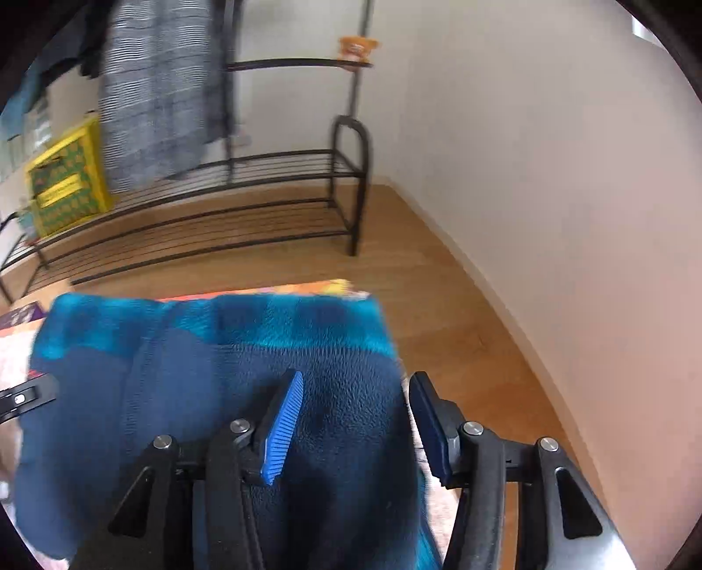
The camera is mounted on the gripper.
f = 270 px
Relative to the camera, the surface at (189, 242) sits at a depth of 74.7 centimetres.
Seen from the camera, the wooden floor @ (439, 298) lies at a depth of 76.1 centimetres.
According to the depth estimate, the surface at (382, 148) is 106.0 centimetres from the camera.
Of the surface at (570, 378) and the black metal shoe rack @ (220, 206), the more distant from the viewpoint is the black metal shoe rack @ (220, 206).
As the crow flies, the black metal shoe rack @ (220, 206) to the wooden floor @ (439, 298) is 83.8 centimetres.
